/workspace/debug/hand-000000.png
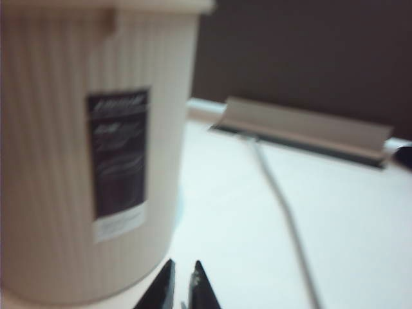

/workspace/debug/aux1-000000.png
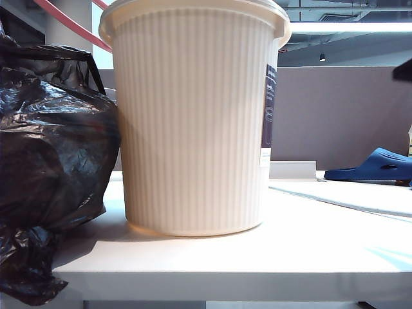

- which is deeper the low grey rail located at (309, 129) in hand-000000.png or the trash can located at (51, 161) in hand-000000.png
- I'd go with the low grey rail.
